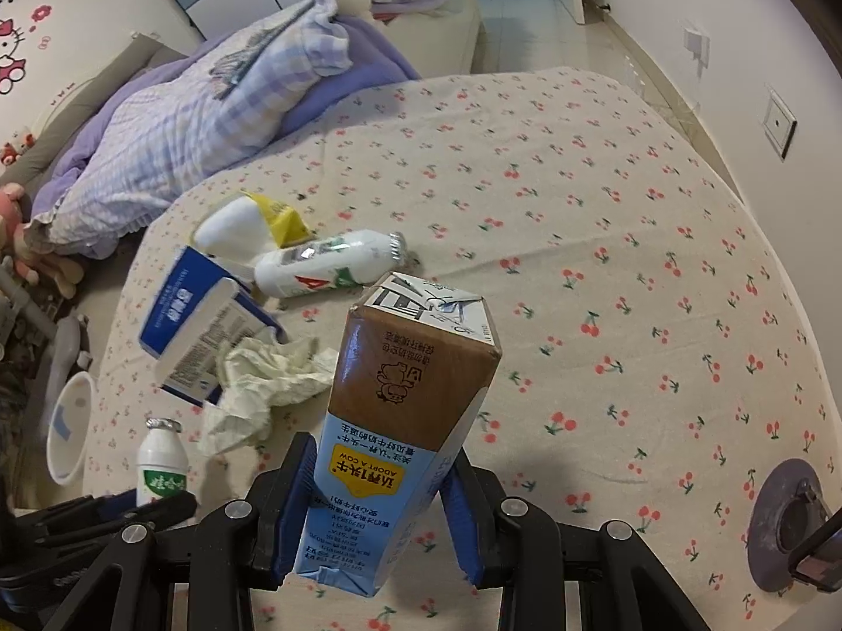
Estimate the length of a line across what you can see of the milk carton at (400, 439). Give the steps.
Physical size: about 3.4 cm
Edges: (325, 418), (457, 456)
Apparent size = sqrt((457 - 325)^2 + (456 - 418)^2) = 137 px
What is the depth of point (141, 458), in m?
0.191
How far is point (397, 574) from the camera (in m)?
0.174
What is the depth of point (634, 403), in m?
0.167
